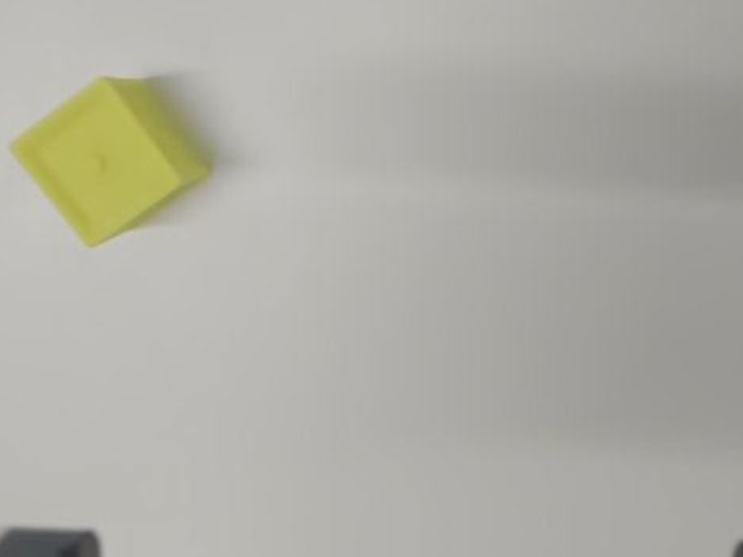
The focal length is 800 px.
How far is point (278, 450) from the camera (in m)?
0.444
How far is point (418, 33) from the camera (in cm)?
38.6
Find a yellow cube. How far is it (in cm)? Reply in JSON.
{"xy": [104, 158], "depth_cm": 35.3}
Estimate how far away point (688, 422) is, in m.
0.436
